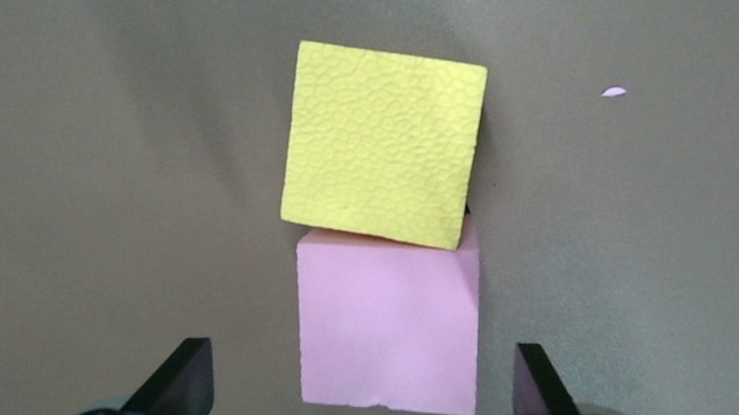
The yellow cube is located 0.079 m from the end effector's fingertips.
In the gripper's forward direction, the gap from the tips to the pink block measures 0.013 m.
To center the pink block on the tool axis, the gripper moves 0.007 m right and 0.015 m up.
